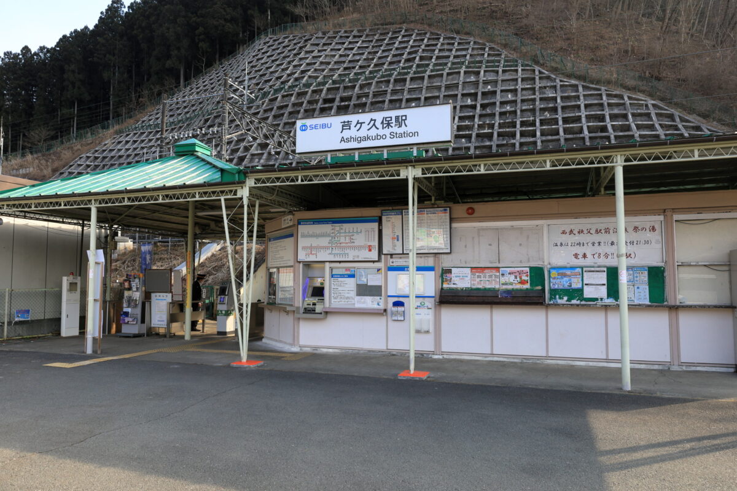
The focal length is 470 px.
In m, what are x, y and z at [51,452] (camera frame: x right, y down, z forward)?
(-2.97, 1.94, 4.44)

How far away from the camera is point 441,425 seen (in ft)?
17.5

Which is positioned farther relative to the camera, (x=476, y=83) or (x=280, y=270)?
(x=476, y=83)

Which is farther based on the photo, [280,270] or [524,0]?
[524,0]

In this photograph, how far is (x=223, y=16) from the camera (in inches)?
1957

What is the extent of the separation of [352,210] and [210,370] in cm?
430

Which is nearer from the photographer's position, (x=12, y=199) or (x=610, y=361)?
(x=610, y=361)

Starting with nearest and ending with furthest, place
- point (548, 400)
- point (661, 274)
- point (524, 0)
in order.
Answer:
point (548, 400), point (661, 274), point (524, 0)

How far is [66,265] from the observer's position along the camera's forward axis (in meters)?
15.0

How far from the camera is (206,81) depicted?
4372 cm

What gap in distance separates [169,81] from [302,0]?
56.8ft

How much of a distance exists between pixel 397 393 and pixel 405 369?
1.73 m

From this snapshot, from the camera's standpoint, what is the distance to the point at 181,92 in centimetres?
4509

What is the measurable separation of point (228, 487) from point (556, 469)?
8.93 feet

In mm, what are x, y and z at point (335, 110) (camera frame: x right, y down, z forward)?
(-2139, -8816, 30828)

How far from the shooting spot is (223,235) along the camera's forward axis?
18.0 m

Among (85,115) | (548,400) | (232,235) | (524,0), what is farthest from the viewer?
(85,115)

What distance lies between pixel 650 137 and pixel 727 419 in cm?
1921

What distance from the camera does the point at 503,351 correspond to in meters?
9.30

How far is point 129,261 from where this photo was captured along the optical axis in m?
29.5

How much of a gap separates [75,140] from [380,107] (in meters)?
34.4

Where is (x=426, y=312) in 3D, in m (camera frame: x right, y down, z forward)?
(1.19, 1.38, 9.75)

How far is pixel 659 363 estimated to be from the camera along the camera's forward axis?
8.45 meters
